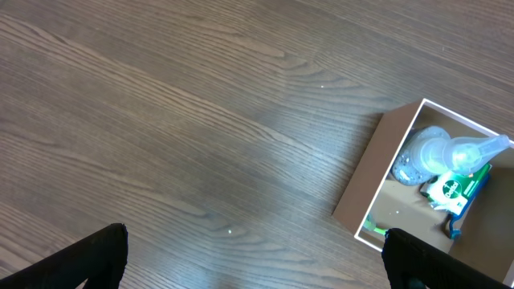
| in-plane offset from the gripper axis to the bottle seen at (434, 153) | Right: 18.5 centimetres / down: 5.4 centimetres. |
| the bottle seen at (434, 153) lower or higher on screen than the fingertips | Higher. |
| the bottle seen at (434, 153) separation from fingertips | 25.6 centimetres. |
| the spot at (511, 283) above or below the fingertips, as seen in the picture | Below. |
